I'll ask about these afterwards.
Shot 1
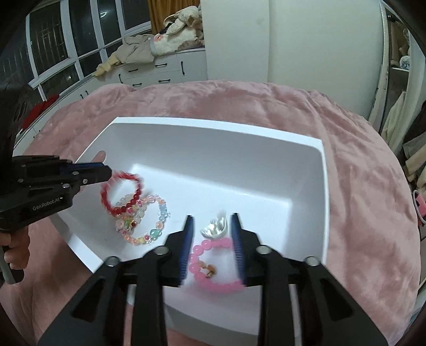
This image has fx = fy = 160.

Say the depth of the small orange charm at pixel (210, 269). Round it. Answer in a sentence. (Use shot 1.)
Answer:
The small orange charm at pixel (210, 269) lies at roughly 17 centimeters from the camera.
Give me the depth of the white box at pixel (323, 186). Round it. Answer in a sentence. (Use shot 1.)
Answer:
The white box at pixel (323, 186) lies at roughly 11 centimeters from the camera.
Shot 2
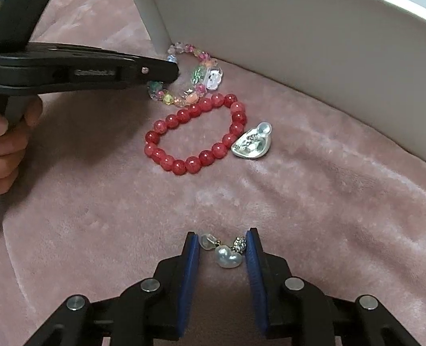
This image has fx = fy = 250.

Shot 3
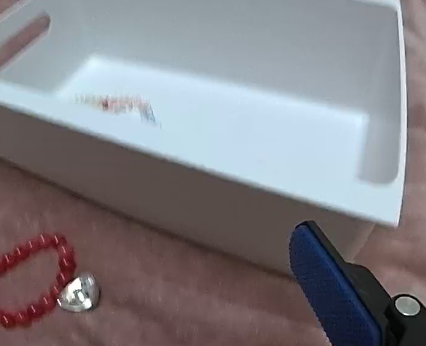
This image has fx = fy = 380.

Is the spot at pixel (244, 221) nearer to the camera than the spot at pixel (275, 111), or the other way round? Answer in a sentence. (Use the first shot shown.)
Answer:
Between the spot at pixel (275, 111) and the spot at pixel (244, 221), the lens is nearest to the spot at pixel (244, 221).
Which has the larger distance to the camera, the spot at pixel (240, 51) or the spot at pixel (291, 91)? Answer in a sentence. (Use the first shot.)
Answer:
Looking at the spot at pixel (240, 51) and the spot at pixel (291, 91), the one further back is the spot at pixel (240, 51).
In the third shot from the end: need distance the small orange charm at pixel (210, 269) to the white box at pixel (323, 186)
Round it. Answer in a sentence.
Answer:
The segment joining the small orange charm at pixel (210, 269) and the white box at pixel (323, 186) has a length of 15 centimeters.
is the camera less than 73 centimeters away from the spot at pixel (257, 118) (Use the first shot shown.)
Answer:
Yep.
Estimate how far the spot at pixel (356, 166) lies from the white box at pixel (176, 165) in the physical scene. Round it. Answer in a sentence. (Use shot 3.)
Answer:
Going straight from the white box at pixel (176, 165) to the spot at pixel (356, 166) covers 16 centimeters.
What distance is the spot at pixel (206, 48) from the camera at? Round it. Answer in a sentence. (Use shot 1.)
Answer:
The estimated depth of the spot at pixel (206, 48) from the camera is 77 centimeters.
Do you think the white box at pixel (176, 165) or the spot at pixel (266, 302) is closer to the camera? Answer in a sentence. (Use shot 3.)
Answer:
Between the spot at pixel (266, 302) and the white box at pixel (176, 165), the nearer to the camera turns out to be the white box at pixel (176, 165).
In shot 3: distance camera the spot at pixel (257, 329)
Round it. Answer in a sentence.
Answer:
The range from the camera to the spot at pixel (257, 329) is 18 centimeters.
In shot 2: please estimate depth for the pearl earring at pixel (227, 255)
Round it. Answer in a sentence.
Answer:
Looking through the camera, the pearl earring at pixel (227, 255) is about 12 centimeters away.
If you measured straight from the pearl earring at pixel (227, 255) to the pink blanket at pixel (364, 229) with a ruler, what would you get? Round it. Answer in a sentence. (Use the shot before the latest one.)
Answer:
The pink blanket at pixel (364, 229) lies at a distance from the pearl earring at pixel (227, 255) of about 7 centimeters.
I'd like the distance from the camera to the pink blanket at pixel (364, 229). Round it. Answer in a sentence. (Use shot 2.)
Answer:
Seen from the camera, the pink blanket at pixel (364, 229) lies at a depth of 11 centimeters.
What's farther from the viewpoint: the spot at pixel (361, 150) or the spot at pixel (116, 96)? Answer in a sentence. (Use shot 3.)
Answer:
Measured from the camera, the farther of the spot at pixel (361, 150) and the spot at pixel (116, 96) is the spot at pixel (116, 96).
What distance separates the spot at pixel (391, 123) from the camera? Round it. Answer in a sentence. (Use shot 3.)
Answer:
The range from the camera to the spot at pixel (391, 123) is 18 centimeters.
